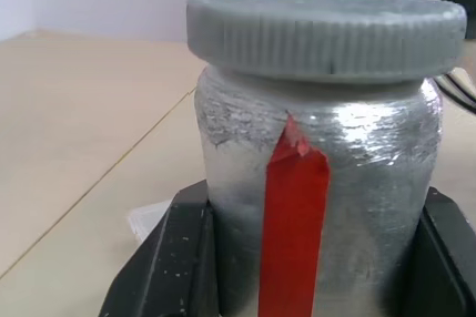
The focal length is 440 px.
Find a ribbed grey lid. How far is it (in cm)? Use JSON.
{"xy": [312, 34], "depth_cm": 5.7}
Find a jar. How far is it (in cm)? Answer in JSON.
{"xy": [342, 60], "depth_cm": 5.7}
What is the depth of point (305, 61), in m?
0.06
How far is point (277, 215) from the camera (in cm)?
6.3
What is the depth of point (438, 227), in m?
0.07
